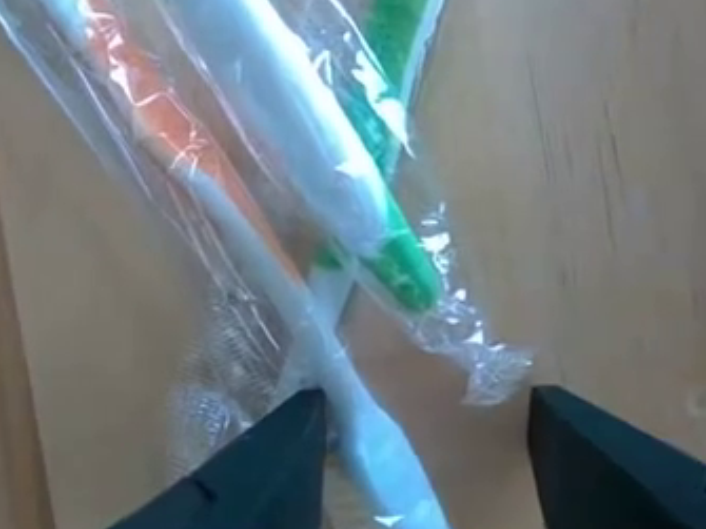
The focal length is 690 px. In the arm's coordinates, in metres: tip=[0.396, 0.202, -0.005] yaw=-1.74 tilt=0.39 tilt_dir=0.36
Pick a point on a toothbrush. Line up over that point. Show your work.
Toothbrush: at (230, 28)
Going straight down, the gripper lands at: (440, 410)
Gap right in the image ≈ -0.031 m
Gap up in the image ≈ 0.060 m
Image right, in the arm's axes = (cos(yaw), sin(yaw)) = (cos(-1.74), sin(-1.74)) = (-0.168, -0.986)
Image up, in the arm's axes = (-sin(yaw), cos(yaw)) = (0.986, -0.168)
Move = gap right × image right + gap up × image up = -0.031 × (-0.168, -0.986) + 0.060 × (0.986, -0.168) = (0.064, 0.020) m
Target = tip + move = (0.396, 0.202) + (0.064, 0.020) = (0.460, 0.222) m
Length of the move = √(0.064² + 0.020²) = 0.067 m
Lined up before moving (within 0.02 m)? 0.067 ≥ 0.02, so no
